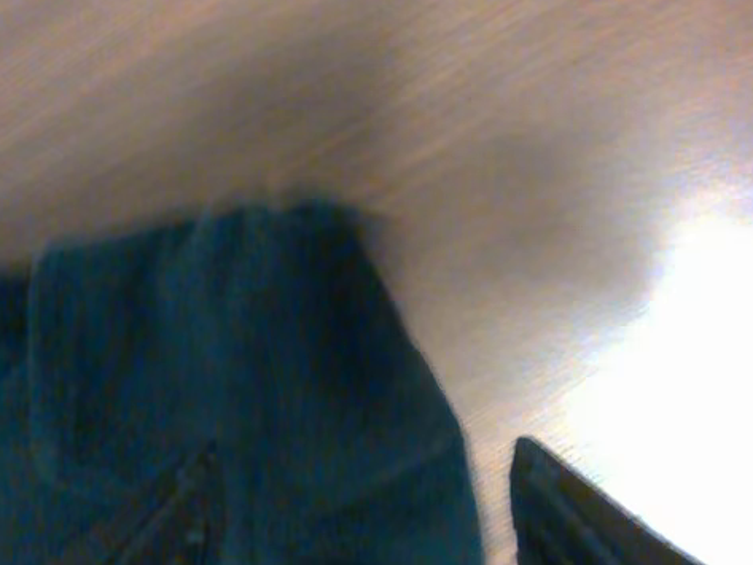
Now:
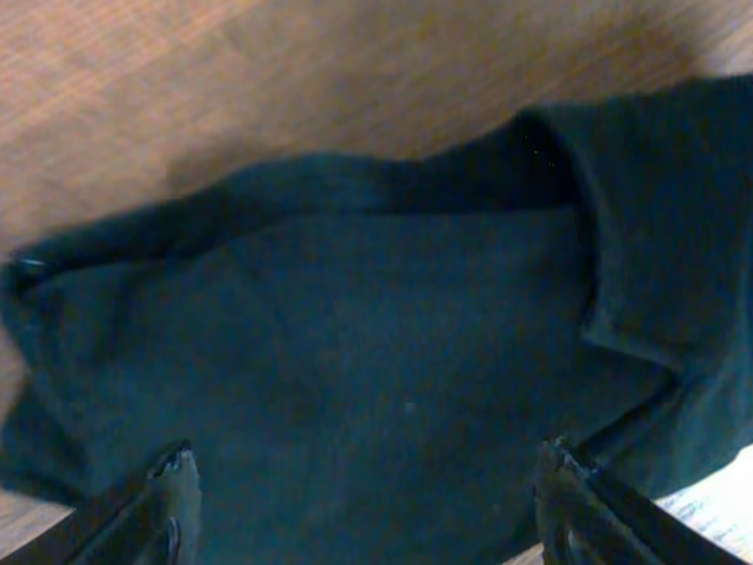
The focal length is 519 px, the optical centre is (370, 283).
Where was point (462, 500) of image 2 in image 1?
out of view
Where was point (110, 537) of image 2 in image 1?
on the gripper
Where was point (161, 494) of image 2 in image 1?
on the gripper
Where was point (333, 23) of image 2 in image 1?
[70, 158]
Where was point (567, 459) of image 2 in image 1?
on the gripper
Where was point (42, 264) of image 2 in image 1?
out of view
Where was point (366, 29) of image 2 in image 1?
[97, 159]
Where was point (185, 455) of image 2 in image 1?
on the gripper
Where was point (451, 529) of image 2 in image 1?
out of view
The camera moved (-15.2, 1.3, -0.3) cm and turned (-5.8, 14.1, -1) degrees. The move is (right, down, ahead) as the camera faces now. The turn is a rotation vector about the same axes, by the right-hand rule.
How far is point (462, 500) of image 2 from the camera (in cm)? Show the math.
In image 1: out of view, so can't triangulate
Depth by eye ≈ 18.3 cm
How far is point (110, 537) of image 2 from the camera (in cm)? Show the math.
In image 1: it moves with the camera, so can't triangulate
Depth by eye ≈ 6.4 cm
